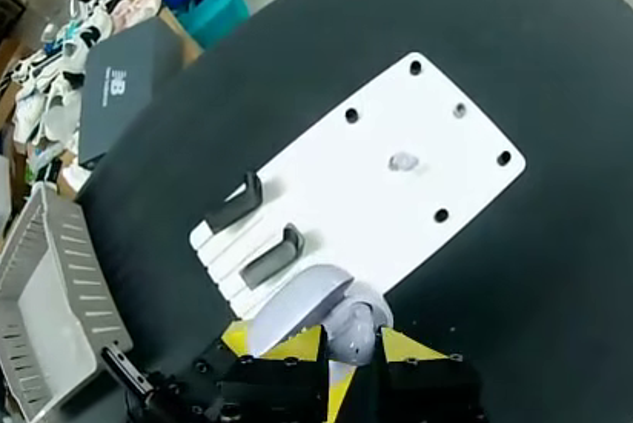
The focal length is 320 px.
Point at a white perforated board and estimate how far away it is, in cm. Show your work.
Pixel: (374, 220)
Edge pixels: (299, 136), (409, 271)
Span in the image = sqrt((409 - 299)^2 + (271 - 136)^2) = 174 px
Physical span ≈ 15.8 cm
Distance = focal length * physical span / span in the image = 320 * 15.8 / 174 = 29.1 cm
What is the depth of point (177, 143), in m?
0.327
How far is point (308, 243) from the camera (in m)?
0.281
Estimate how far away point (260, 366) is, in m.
0.079
